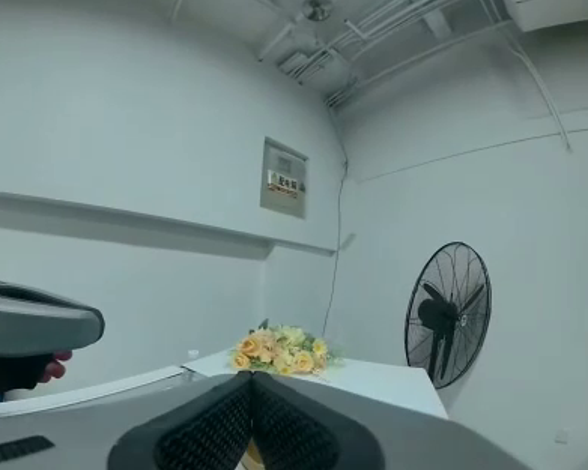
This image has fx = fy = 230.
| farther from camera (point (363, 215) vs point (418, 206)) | Point (363, 215). |
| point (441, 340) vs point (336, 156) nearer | Point (441, 340). |
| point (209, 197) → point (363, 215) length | 4 feet. |
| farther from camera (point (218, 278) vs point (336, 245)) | Point (336, 245). |
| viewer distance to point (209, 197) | 4 feet. |
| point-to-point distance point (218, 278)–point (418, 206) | 5 feet. |
